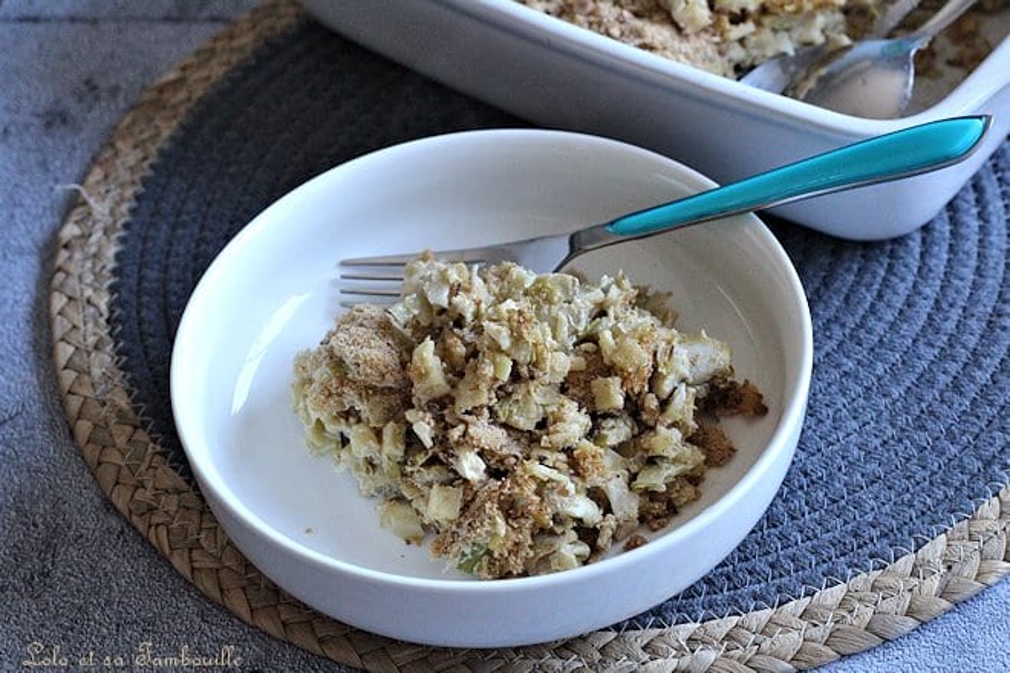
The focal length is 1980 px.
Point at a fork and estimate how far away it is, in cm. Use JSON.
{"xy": [707, 207], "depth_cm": 59.2}
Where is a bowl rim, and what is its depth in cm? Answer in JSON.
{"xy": [473, 583], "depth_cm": 50.9}
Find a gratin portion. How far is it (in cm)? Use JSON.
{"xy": [519, 413], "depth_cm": 55.1}
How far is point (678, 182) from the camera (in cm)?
61.7
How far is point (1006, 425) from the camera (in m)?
0.597
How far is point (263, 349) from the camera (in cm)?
61.8
